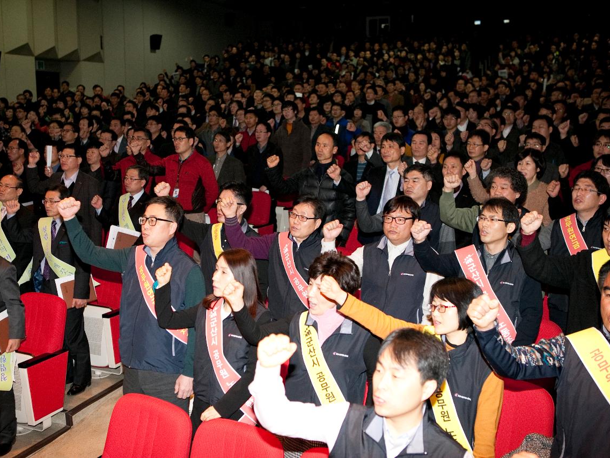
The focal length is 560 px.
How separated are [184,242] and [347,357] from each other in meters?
3.04

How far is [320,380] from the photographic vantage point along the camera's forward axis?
2629 mm

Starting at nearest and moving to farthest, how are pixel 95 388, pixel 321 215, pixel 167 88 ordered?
pixel 321 215 → pixel 95 388 → pixel 167 88

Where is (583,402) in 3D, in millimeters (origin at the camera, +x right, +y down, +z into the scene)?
(1059, 660, 2146)

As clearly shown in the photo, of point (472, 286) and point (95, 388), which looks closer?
point (472, 286)

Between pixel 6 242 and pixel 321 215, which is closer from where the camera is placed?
pixel 321 215

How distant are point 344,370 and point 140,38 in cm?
1766

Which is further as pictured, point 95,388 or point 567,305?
point 95,388

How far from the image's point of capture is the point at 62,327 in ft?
13.2

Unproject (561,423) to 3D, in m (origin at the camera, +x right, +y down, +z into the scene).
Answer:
(1.00, 0.76, 2.20)

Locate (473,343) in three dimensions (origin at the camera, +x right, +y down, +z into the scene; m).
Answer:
(0.72, 0.49, 2.41)

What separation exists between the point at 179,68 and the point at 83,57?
274cm

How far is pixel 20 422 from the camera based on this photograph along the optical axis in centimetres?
390

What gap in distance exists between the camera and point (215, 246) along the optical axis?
13.2 ft

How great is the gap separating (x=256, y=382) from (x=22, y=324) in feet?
8.90

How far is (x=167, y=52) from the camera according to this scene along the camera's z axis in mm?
19141

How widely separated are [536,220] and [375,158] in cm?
347

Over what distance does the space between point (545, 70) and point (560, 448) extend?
45.0ft

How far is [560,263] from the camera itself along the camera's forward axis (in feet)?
10.3

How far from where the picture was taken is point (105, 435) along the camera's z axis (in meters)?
3.92

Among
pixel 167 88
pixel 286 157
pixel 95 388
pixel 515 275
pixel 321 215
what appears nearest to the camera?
pixel 515 275

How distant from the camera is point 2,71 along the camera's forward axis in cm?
1430

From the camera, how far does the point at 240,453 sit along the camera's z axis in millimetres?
2239
